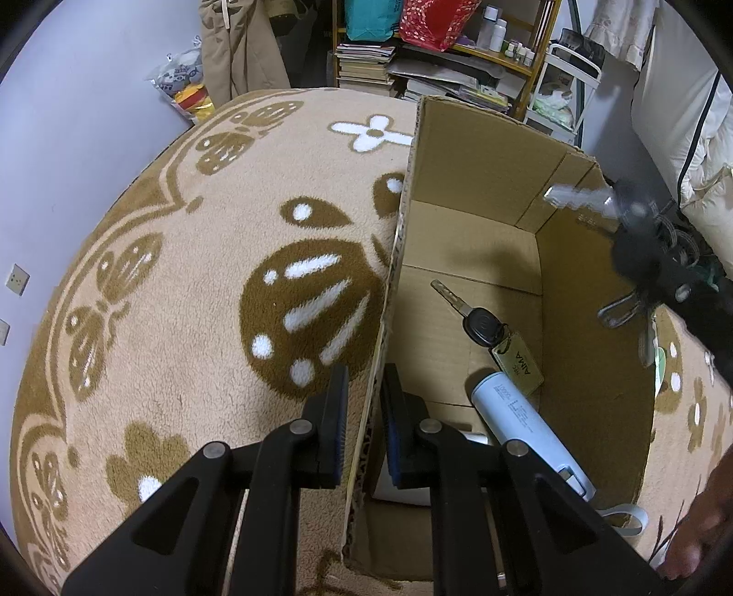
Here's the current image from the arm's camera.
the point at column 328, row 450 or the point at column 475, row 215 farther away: The point at column 475, row 215.
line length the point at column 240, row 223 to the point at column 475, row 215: 0.215 metres.
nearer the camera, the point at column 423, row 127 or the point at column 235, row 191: The point at column 423, row 127.
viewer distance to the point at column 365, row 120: 0.313 metres.
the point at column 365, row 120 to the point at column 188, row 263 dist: 0.272 metres.
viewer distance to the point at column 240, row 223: 0.234 metres.
